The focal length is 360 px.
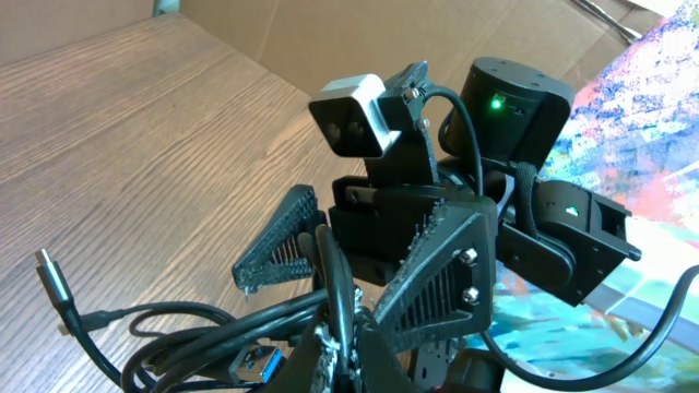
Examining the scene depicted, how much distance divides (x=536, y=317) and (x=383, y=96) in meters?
1.127

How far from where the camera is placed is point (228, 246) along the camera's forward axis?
508 mm

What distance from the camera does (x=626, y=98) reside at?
666 mm

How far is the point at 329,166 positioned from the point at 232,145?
19.0cm

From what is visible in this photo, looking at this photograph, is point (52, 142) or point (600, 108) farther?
point (600, 108)

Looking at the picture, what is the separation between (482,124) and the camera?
23.2 centimetres

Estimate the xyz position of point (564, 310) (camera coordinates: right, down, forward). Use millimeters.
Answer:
(620, 330, 1022)

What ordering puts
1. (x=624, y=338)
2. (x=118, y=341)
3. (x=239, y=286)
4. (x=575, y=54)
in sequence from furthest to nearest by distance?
(x=624, y=338), (x=575, y=54), (x=118, y=341), (x=239, y=286)

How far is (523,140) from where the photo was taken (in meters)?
0.234

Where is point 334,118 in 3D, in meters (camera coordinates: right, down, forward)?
(-0.009, -0.043, 0.197)

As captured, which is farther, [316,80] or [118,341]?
[316,80]

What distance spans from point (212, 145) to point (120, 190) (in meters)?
0.166

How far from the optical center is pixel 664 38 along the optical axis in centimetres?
59.5

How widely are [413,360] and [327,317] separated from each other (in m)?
0.481

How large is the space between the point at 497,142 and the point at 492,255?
9.9 centimetres

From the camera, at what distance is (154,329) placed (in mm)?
404

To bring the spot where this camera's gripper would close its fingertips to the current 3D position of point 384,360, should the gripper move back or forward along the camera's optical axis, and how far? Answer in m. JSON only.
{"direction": "back", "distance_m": 0.031}

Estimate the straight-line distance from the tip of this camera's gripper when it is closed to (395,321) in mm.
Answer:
52

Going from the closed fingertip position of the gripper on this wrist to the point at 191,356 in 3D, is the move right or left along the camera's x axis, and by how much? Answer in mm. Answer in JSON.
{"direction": "left", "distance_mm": 54}

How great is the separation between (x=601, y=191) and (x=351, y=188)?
789mm

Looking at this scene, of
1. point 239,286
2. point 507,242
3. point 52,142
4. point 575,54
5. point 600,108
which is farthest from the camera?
point 600,108

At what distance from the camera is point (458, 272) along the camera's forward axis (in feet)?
0.535

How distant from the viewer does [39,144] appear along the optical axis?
1.547ft

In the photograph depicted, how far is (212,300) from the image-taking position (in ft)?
1.478

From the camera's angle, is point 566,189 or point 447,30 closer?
point 566,189

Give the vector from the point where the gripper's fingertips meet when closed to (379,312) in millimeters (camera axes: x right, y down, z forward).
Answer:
(12, 11, 42)

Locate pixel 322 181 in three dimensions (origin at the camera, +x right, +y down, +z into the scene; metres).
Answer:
(-0.053, -0.029, 0.678)
